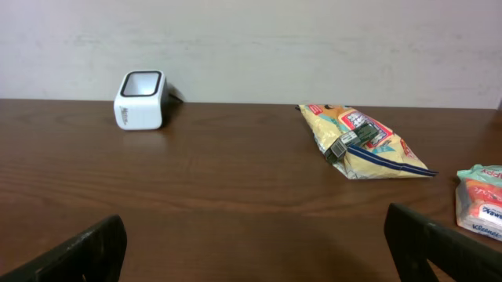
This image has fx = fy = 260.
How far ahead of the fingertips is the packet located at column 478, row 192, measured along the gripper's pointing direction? Approximately 0.181 m.
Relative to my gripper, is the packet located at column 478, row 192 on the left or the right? Confirmed: right.
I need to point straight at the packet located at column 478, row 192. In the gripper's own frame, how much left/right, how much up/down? It's 0.277 m right and 0.113 m down.
